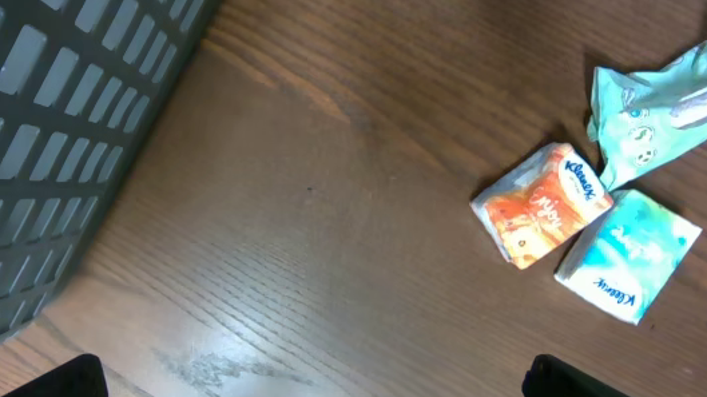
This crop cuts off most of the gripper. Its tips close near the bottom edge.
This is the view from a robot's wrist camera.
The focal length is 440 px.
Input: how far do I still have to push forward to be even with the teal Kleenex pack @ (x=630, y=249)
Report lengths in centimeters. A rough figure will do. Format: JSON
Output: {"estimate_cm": 17}
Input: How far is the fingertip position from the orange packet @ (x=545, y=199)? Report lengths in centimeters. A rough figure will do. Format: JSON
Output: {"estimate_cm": 24}
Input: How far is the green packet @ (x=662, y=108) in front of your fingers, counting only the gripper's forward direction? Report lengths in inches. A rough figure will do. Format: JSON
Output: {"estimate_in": 8}
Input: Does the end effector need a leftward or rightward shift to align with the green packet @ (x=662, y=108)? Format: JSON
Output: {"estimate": "right"}
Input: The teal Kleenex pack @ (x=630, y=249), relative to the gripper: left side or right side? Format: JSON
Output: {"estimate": "right"}
